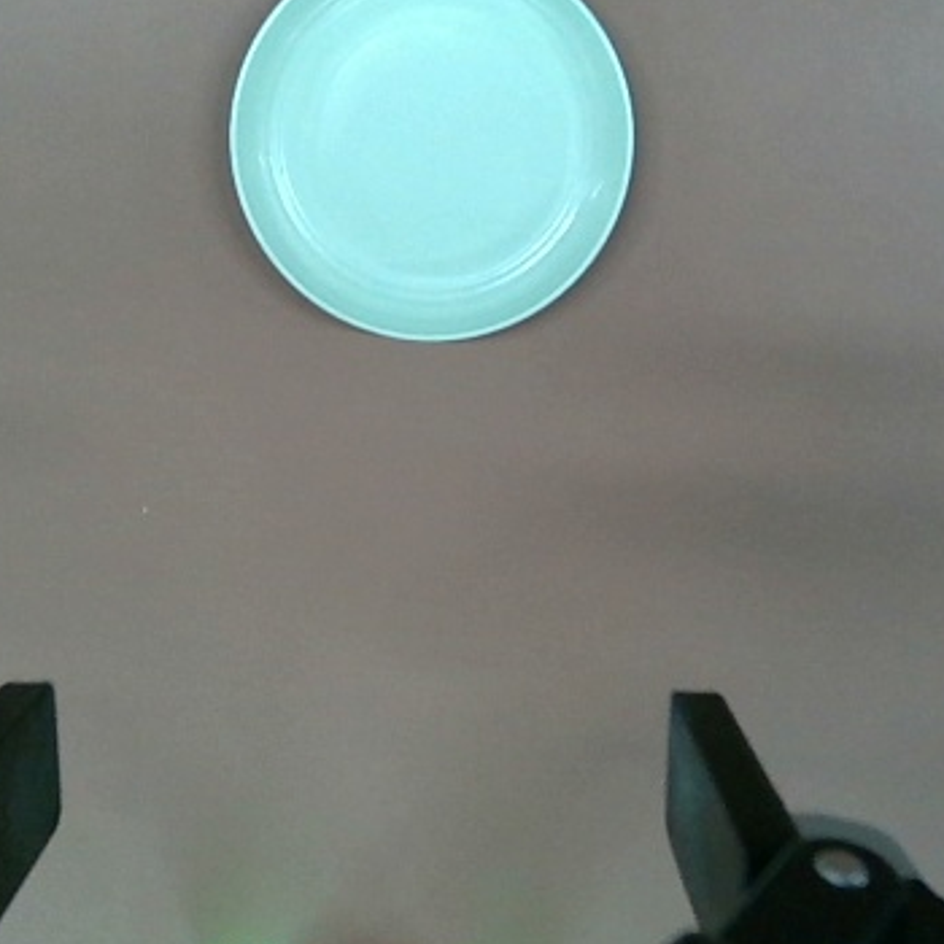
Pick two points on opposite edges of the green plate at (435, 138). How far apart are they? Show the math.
Physical size ~ 20.0 cm
Opposite edges: (230, 137), (635, 137)
Size in the image = 635 - 230 = 405 px
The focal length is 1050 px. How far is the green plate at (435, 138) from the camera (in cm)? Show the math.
Distance = focal length * physical size / size in the image = 1050 * 20.0 / 405 = 51.9 cm
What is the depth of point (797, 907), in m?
0.099
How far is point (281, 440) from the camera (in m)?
0.580
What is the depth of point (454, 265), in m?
0.551
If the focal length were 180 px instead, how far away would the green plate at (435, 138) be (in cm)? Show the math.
Distance = focal length * physical size / size in the image = 180 * 20.0 / 405 = 8.9 cm
